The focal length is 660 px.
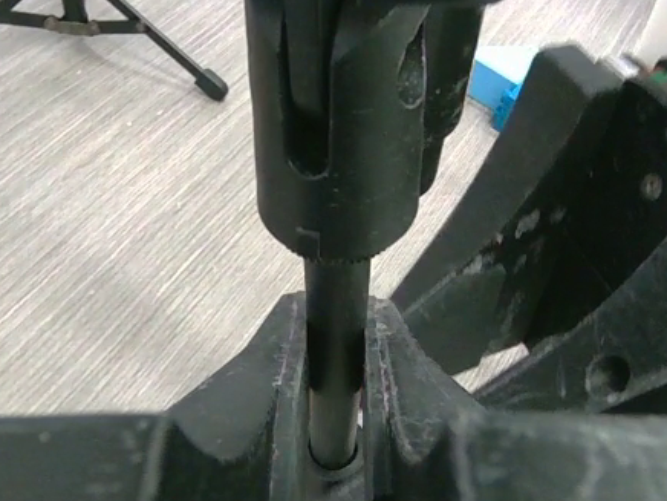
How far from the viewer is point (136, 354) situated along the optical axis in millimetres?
339

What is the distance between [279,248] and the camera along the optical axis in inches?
15.24

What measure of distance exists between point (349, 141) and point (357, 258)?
0.82 inches

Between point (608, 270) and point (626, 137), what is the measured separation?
0.114 ft

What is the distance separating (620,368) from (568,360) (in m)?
0.01

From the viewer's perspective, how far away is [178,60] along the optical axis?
0.42 m

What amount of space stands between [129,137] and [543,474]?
0.41 m

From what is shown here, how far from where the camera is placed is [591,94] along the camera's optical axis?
14.2cm

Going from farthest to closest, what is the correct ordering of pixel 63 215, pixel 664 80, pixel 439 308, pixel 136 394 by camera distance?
1. pixel 63 215
2. pixel 136 394
3. pixel 439 308
4. pixel 664 80

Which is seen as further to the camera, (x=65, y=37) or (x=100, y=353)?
(x=65, y=37)

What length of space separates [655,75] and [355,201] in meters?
0.09

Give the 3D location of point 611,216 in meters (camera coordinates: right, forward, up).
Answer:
(0.067, 0.158, 0.008)

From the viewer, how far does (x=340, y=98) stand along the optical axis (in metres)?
0.08

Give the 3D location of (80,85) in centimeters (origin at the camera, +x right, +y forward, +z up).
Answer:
(-16.5, 43.0, 10.8)

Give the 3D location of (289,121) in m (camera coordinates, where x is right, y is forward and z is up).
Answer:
(-0.006, 0.087, 0.017)

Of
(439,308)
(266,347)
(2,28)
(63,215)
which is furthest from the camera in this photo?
(2,28)

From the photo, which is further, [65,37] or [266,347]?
[65,37]

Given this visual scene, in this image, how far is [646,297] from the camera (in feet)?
0.43

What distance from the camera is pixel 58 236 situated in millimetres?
368

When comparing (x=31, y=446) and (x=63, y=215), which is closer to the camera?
(x=31, y=446)

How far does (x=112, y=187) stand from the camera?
0.39 metres

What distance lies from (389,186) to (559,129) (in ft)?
0.24

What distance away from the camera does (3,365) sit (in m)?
0.33
